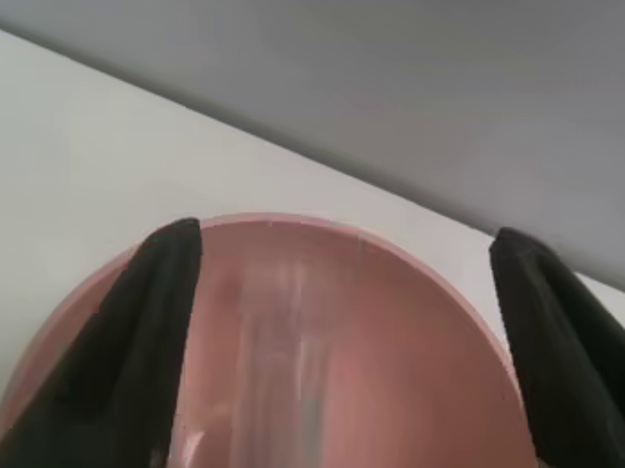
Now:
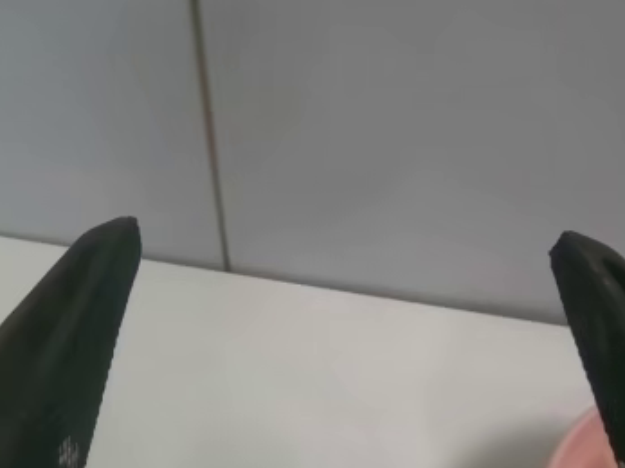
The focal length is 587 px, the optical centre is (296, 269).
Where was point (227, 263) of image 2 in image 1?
out of view
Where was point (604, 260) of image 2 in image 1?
on the gripper
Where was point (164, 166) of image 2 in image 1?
out of view
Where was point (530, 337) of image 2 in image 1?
[267, 164]
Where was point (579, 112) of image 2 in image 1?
out of view
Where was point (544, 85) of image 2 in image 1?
out of view
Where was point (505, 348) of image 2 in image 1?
[230, 168]
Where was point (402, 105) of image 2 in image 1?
out of view
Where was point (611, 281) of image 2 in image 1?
on the gripper
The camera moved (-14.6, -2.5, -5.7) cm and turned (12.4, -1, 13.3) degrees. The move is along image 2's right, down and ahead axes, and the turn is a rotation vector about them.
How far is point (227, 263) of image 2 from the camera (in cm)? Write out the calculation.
In image 1: out of view, so can't triangulate
Depth by eye ≈ 35.3 cm
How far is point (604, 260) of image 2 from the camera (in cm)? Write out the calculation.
In image 1: it moves with the camera, so can't triangulate
Depth by eye ≈ 10.7 cm
